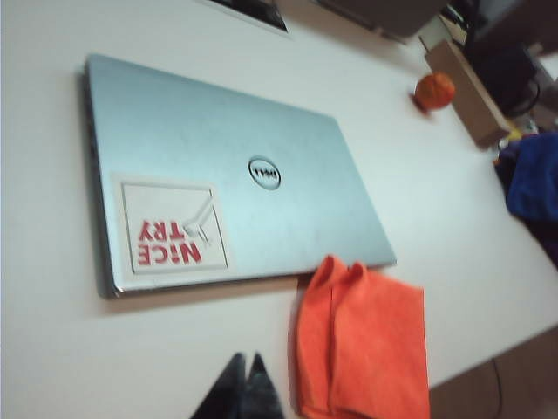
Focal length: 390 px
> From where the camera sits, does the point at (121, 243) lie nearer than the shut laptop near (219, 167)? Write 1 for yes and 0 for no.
1
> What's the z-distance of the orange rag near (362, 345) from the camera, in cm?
37.8 centimetres
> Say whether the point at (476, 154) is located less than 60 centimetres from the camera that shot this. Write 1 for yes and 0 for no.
0
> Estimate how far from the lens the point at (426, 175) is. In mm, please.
691 millimetres
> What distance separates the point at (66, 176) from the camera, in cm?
31.0 centimetres
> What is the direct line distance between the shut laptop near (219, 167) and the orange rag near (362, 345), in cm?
21.8 centimetres
